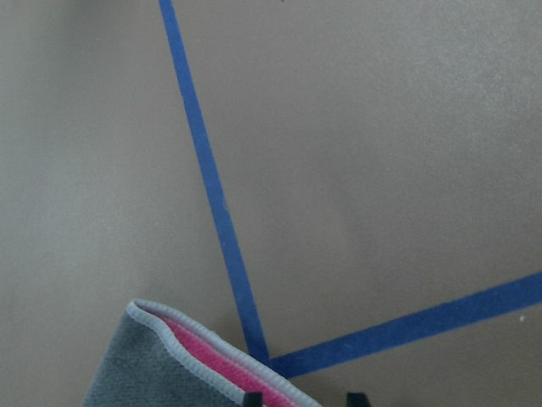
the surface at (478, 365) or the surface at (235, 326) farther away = The surface at (235, 326)
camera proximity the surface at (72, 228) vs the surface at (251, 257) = The surface at (251, 257)
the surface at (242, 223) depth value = 0.204 m
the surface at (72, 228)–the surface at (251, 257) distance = 0.138 m
